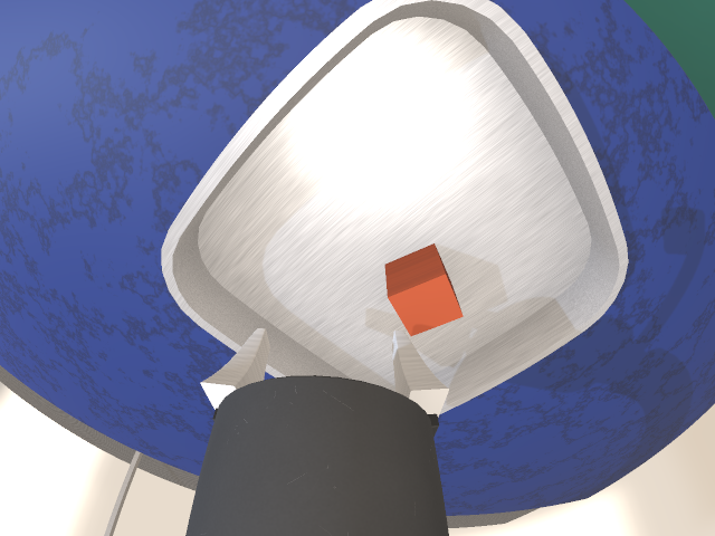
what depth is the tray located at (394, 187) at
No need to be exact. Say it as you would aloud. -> One hundred forty-seven millimetres.
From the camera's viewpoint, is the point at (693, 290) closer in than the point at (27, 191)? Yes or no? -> No.
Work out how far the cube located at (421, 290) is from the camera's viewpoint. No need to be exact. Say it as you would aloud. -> One hundred forty-four millimetres.
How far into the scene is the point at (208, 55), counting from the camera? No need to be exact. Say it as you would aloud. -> One hundred fifteen millimetres.
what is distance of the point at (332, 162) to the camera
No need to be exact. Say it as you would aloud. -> One hundred forty-two millimetres.
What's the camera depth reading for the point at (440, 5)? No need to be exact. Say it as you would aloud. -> Eighty-three millimetres.
